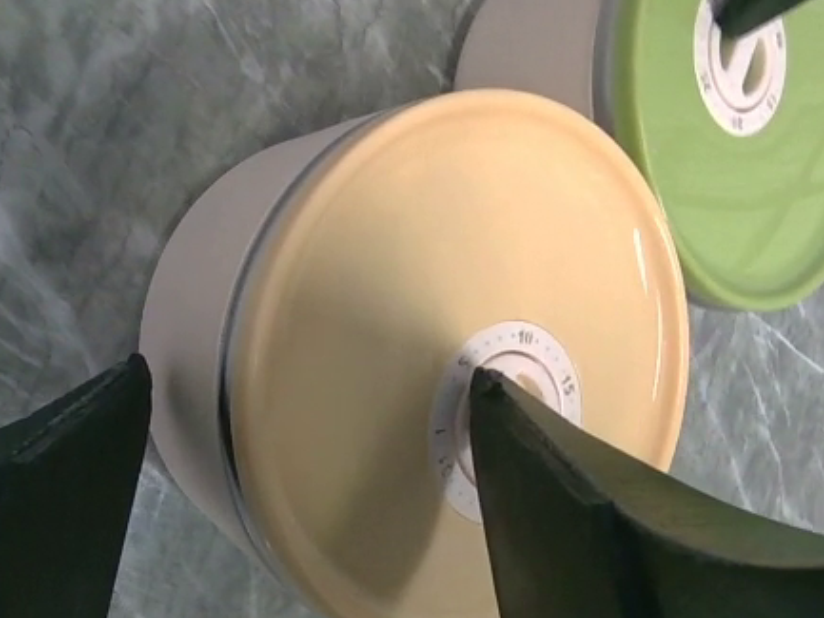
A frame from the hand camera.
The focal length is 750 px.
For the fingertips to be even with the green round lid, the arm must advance 8 cm.
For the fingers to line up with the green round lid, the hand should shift 11 cm to the right.
